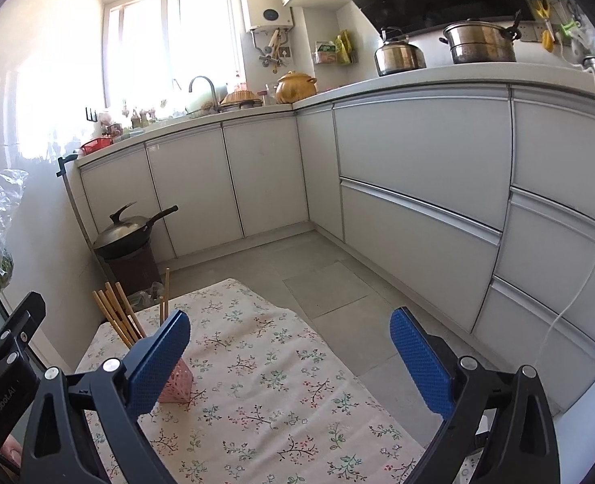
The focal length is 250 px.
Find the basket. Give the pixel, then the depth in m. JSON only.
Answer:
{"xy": [178, 386], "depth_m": 0.322}

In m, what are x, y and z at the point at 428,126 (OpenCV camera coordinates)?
(0.339, -0.297, 0.530)

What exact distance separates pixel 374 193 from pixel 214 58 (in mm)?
1602

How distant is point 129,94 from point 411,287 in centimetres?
210.8

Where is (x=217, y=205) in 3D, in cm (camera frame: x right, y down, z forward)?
(-41.9, -18.9, 124.6)

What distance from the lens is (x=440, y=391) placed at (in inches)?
2.46

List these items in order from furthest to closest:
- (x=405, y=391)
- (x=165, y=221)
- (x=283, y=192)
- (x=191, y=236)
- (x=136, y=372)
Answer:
(x=283, y=192) > (x=191, y=236) > (x=165, y=221) > (x=405, y=391) > (x=136, y=372)

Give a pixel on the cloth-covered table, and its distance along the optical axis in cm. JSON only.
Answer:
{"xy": [295, 400], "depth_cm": 33.8}

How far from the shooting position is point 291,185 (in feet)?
4.500

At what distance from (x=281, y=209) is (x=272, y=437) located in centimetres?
122.2

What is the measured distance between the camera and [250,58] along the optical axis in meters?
1.437

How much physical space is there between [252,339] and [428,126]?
658 mm

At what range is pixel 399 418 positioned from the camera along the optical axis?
0.473 meters

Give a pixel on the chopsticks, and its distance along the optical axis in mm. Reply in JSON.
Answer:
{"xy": [119, 315], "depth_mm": 336}

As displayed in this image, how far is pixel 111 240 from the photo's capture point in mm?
809

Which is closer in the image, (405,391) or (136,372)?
(136,372)

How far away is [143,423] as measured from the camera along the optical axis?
0.932 ft

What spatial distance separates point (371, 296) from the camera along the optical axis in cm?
93.8

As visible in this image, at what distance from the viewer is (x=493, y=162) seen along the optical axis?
39.2 cm

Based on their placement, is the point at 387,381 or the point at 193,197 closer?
the point at 387,381
